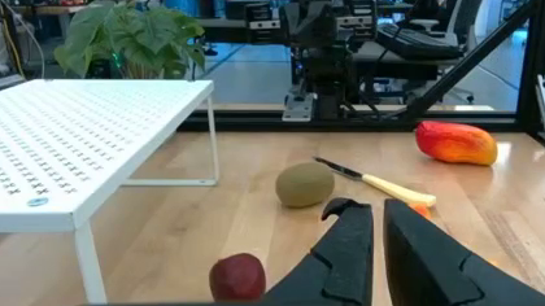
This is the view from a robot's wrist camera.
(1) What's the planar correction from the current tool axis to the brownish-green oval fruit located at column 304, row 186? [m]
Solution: 0.048m left; 0.162m down
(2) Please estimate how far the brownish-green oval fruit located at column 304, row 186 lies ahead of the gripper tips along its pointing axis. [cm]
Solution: 34.6cm
